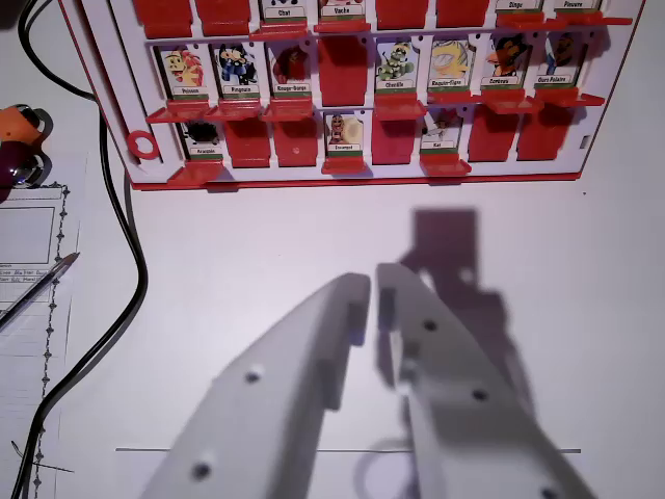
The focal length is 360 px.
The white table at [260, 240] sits 24.8 centimeters from the camera.
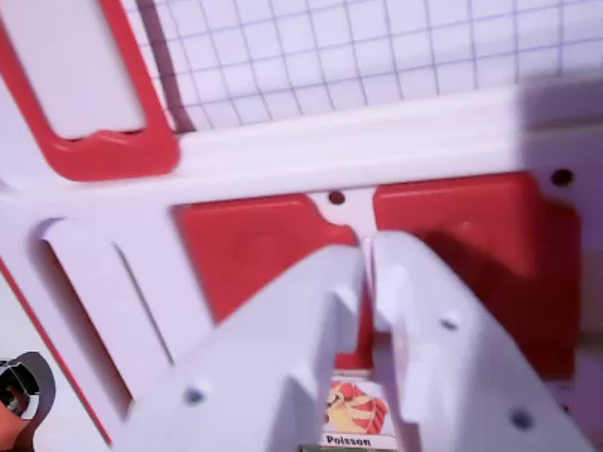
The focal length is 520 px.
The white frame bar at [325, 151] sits 7.3 centimeters from the camera.
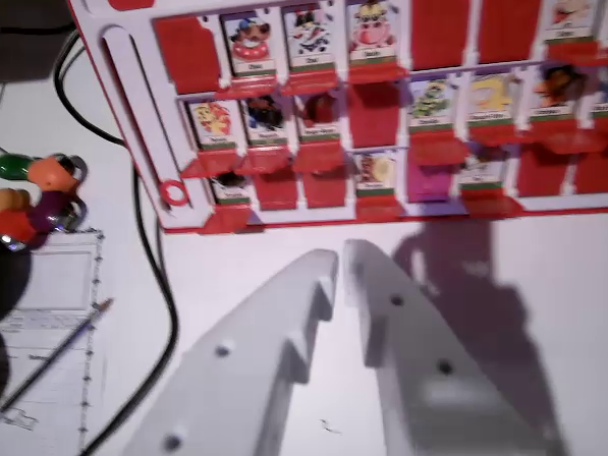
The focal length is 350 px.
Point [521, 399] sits 20.1 centimeters from the camera.
